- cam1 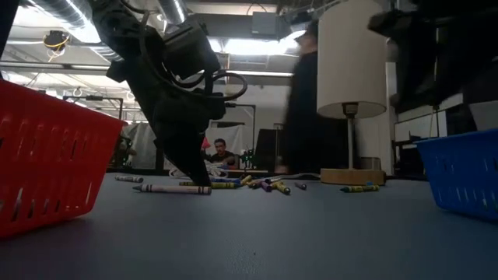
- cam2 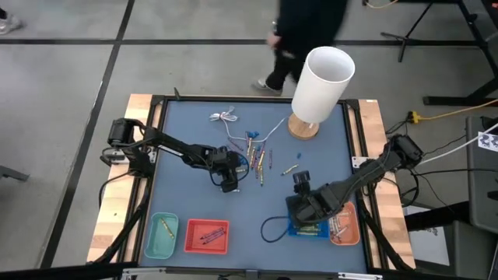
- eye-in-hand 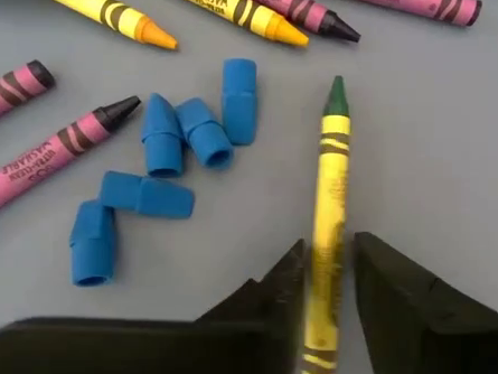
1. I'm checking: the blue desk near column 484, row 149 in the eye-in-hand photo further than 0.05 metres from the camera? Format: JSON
{"estimate": true}
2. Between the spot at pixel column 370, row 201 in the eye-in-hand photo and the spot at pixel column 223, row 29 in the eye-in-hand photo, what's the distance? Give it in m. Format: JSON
{"estimate_m": 0.072}
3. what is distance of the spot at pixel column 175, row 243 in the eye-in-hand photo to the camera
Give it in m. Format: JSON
{"estimate_m": 0.110}
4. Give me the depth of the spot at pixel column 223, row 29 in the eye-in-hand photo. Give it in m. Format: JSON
{"estimate_m": 0.119}
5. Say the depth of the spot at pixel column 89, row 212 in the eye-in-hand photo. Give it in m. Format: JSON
{"estimate_m": 0.105}
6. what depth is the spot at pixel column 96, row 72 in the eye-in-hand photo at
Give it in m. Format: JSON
{"estimate_m": 0.120}
